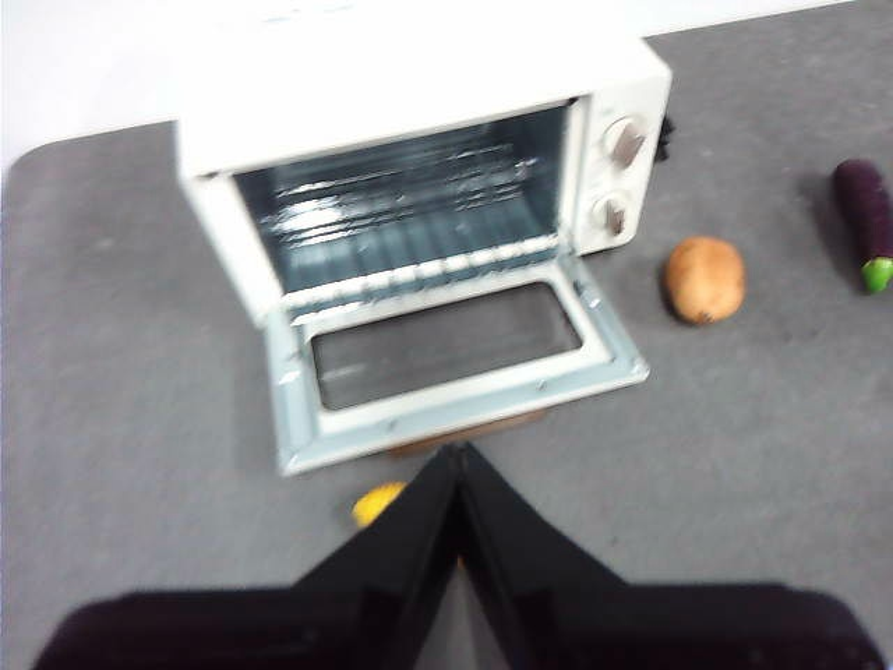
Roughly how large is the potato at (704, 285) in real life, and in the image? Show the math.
Actual size ≈ 7.8 cm
Edges: (704, 236), (704, 323)
Size in the image = 323 − 236 = 87 px
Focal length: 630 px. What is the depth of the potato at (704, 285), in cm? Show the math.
Distance = focal length × actual size / size in the image = 630 × 7.8 / 87 = 56.5 cm
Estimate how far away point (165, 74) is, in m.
0.77
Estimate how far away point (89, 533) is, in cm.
48.7
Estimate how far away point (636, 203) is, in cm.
56.1
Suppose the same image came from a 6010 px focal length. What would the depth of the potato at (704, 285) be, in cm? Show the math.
Distance = focal length × actual size / size in the image = 6010 × 7.8 / 87 = 538.8 cm
